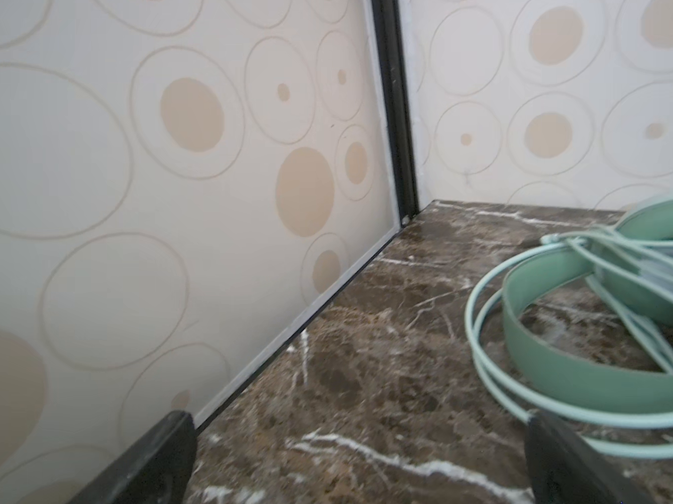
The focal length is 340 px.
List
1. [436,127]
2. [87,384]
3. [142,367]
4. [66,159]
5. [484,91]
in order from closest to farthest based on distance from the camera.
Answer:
1. [66,159]
2. [87,384]
3. [142,367]
4. [484,91]
5. [436,127]

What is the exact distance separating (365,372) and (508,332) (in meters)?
0.120

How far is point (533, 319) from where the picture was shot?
294 mm

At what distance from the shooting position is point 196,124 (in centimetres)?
31.1

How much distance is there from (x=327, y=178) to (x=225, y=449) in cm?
39.6

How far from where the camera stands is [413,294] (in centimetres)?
36.6

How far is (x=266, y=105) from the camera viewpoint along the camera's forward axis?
367mm

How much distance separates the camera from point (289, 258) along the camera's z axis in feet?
1.381

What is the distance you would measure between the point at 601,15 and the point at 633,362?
1.167 ft

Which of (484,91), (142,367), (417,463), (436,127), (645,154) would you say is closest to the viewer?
(417,463)

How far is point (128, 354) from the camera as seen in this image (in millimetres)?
296

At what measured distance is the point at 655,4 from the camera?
323mm

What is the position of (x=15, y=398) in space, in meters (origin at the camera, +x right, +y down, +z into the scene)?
(-0.213, 0.091, 0.246)

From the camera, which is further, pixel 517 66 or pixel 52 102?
pixel 517 66

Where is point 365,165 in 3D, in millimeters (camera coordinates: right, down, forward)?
(47, -127, 519)

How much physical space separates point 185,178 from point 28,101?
0.354 feet

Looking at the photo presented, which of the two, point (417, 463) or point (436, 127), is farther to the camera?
point (436, 127)

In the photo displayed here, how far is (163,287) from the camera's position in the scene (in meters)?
0.310

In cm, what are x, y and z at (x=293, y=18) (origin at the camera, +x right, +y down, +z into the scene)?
(-4.8, -24.8, 37.8)

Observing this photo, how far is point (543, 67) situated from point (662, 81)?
124 millimetres

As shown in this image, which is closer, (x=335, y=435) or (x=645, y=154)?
(x=335, y=435)

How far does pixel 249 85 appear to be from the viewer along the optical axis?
0.346m

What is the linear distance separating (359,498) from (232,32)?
1.231 feet
